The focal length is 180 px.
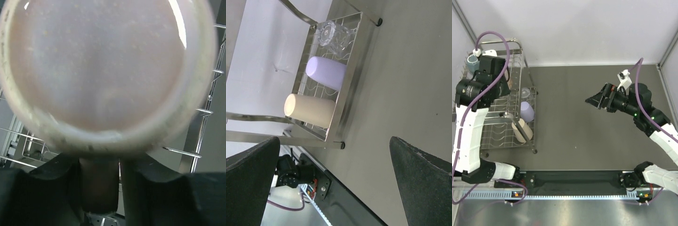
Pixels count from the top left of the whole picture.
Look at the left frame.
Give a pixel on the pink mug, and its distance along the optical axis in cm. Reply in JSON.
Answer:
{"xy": [101, 70], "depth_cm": 8.6}

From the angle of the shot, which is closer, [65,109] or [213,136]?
[65,109]

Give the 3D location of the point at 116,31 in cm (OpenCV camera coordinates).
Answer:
(0.1, -3.8, 8.7)

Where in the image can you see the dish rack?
[206,112]

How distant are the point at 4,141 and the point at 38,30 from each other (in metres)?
0.567

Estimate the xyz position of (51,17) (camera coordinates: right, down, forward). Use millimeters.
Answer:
(-29, -44, 84)

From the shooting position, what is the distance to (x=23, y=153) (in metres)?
0.525

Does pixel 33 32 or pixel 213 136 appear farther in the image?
pixel 213 136

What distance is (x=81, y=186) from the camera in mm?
98

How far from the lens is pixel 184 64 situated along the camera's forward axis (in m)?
0.085

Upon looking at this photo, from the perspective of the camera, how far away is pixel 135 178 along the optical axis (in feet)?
0.231

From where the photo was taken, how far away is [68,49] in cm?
8.6

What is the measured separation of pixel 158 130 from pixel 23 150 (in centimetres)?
53.3

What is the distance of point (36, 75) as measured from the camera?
0.280 ft

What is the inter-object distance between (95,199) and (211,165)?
49.9 centimetres

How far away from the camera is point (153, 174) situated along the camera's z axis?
0.230 feet

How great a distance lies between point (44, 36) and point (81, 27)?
18mm

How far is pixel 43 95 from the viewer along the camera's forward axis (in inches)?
3.33
